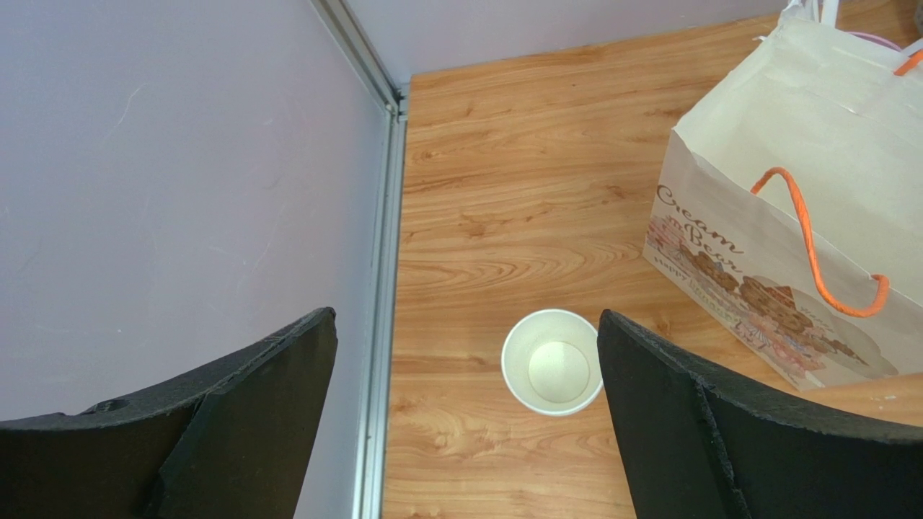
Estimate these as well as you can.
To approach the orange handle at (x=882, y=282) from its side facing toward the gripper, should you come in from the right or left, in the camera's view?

left

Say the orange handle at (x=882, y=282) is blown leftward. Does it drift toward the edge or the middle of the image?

the middle

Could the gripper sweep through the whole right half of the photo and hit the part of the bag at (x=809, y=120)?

yes

